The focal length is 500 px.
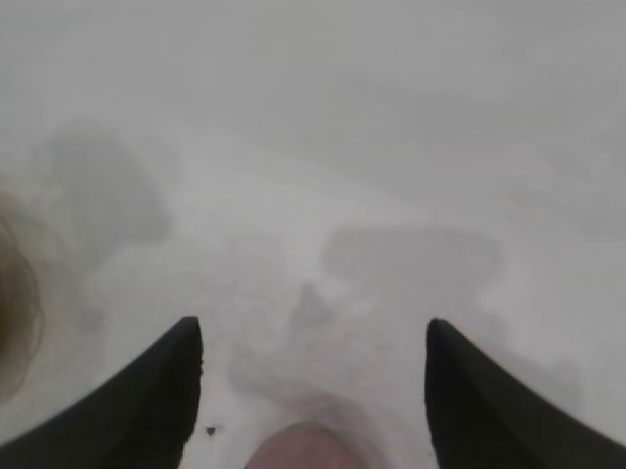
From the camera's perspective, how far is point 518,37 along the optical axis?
249mm

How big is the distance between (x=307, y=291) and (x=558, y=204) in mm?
125

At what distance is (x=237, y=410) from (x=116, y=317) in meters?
0.081

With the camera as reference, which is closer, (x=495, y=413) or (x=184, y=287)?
(x=495, y=413)

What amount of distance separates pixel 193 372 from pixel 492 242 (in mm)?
168

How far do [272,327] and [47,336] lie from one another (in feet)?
0.408

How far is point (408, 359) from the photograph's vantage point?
235mm

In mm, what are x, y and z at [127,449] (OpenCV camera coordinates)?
(-28, 34, 76)

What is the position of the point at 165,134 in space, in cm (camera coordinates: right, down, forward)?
(-8.3, -4.9, 27.7)

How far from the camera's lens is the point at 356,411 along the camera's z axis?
0.777 ft

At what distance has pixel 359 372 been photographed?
0.239 meters

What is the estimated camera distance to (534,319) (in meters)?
0.228

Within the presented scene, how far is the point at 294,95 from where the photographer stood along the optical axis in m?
0.266

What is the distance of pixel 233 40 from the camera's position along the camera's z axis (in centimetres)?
27.8

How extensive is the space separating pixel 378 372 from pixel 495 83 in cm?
15.1

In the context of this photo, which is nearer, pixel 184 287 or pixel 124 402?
pixel 124 402

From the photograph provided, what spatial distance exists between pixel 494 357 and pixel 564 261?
54 millimetres

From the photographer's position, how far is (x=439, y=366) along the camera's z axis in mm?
109

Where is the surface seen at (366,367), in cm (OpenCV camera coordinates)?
(2.4, 6.8, 23.9)

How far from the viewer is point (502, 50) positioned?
249mm
